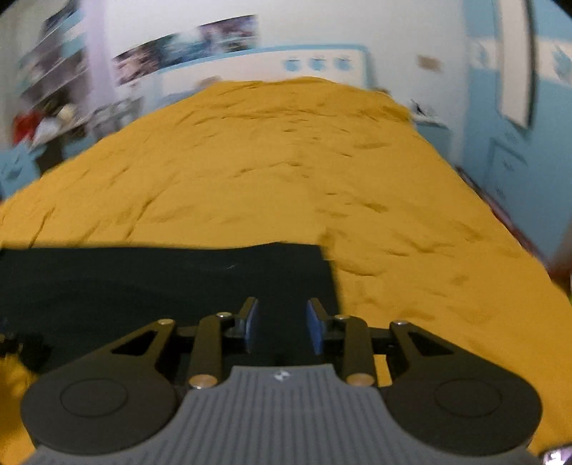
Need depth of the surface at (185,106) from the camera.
About 126 cm.
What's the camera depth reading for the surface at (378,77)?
About 158 cm.
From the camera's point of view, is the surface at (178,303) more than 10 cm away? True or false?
True.
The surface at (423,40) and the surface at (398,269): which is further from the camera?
The surface at (423,40).
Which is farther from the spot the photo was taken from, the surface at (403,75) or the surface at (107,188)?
The surface at (403,75).
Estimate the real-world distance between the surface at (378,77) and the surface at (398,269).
About 188 cm.
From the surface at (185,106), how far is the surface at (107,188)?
About 90 cm.
